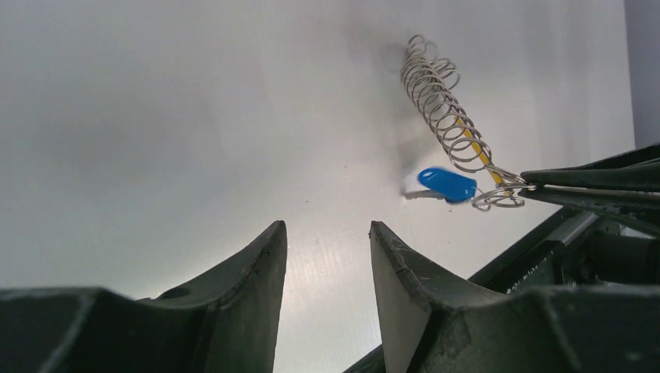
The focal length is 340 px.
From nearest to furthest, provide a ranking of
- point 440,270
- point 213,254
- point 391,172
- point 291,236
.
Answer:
1. point 440,270
2. point 213,254
3. point 291,236
4. point 391,172

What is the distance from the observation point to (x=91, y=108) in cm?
14.9

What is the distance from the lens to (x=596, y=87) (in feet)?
1.55

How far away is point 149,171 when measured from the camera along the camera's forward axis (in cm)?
16.2

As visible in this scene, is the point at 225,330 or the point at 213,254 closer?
the point at 225,330

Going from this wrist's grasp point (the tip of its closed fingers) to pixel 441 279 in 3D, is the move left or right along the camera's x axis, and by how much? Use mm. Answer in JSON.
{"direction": "right", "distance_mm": 29}

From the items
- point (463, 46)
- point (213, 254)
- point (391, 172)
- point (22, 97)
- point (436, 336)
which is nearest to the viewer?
point (436, 336)

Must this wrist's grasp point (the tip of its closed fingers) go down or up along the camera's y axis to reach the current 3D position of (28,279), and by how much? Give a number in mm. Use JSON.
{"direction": "down", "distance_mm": 20}

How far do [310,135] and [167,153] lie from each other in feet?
0.28

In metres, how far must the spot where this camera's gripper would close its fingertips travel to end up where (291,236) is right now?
0.06

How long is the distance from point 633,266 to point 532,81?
0.25 m

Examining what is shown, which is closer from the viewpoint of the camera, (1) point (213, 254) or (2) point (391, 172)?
(1) point (213, 254)

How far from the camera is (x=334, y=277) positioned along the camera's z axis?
0.22m

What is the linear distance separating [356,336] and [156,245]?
14.6cm

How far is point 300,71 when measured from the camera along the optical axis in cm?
20.8

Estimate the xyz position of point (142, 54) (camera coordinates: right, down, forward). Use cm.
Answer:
(-9.1, -6.5, 16.0)

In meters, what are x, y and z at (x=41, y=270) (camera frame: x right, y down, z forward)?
(-0.122, 0.034, 0.140)

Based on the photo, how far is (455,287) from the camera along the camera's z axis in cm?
7.6

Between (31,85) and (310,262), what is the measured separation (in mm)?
161

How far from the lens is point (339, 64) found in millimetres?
224

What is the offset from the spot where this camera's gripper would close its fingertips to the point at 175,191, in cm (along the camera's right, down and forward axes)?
(-7.7, -1.6, 1.9)

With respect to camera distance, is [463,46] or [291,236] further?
[463,46]

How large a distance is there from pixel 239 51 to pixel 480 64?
23.4 centimetres

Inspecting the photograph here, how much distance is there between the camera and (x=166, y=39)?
0.543 ft

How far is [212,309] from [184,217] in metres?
0.13

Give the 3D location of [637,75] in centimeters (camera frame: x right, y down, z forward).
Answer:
(53.5, -20.0, 58.3)

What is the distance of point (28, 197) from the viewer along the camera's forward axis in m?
0.14
